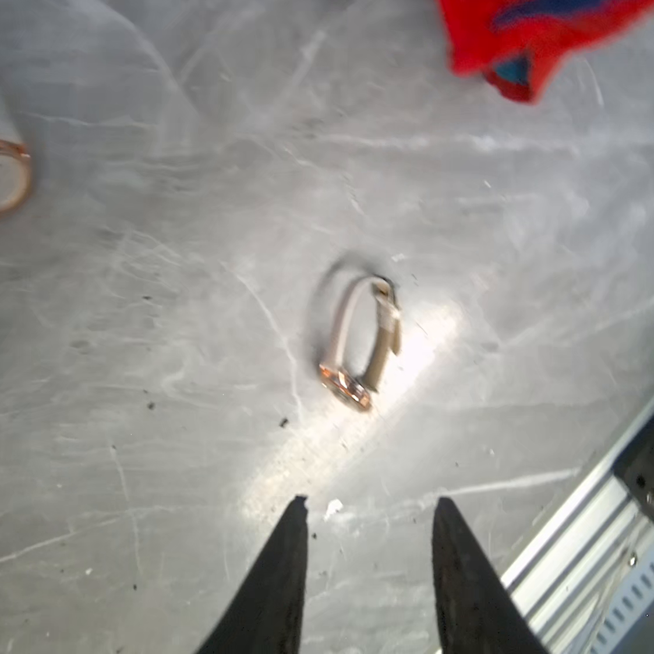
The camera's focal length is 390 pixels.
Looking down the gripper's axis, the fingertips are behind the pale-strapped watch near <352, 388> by 0.110 metres.
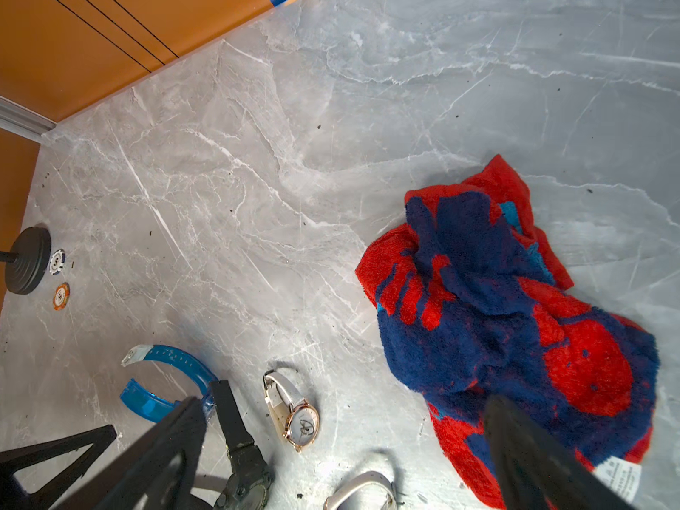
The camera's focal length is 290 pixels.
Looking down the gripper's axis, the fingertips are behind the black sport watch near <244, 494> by 0.059 metres.
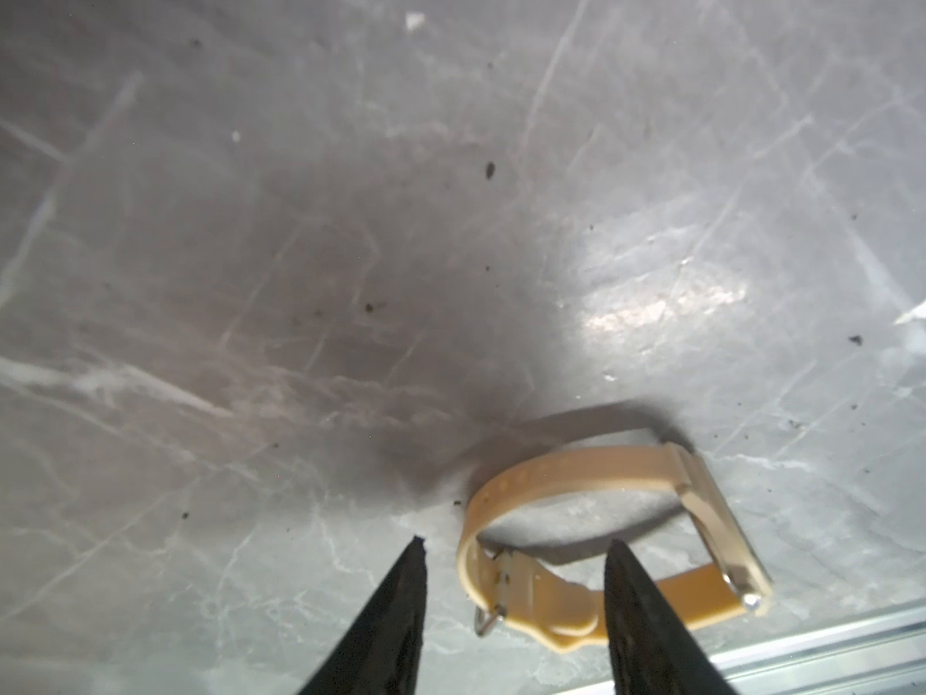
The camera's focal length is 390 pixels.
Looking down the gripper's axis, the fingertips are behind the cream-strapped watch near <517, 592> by 0.007 metres.
